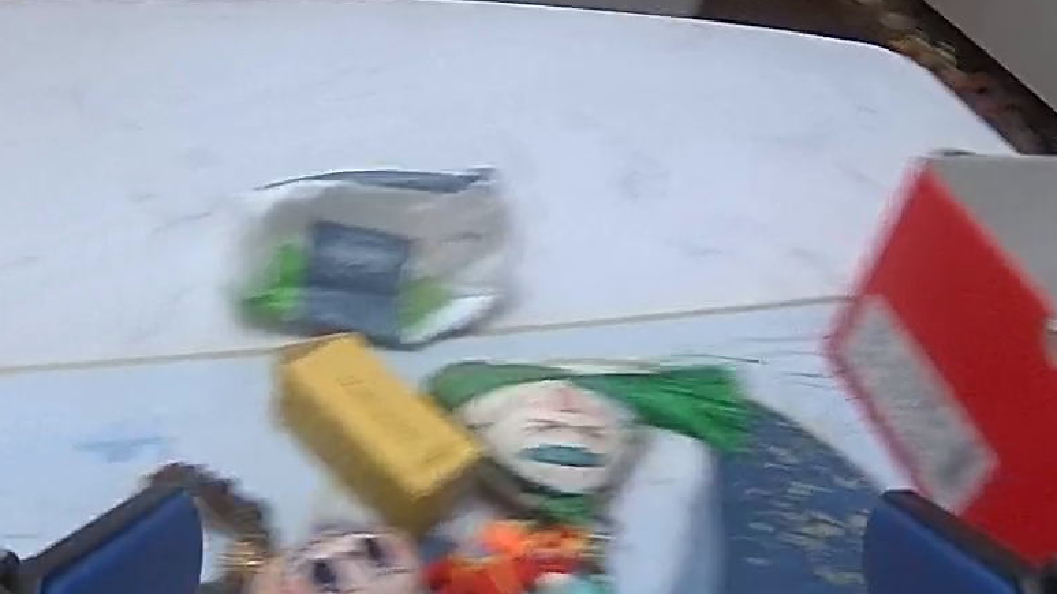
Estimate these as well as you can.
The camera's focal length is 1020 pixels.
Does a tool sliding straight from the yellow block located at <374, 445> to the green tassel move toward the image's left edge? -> no
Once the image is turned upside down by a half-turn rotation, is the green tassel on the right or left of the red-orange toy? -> left
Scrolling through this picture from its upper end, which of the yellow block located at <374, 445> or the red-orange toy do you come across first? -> the yellow block
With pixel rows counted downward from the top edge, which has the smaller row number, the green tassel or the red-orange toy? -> the green tassel
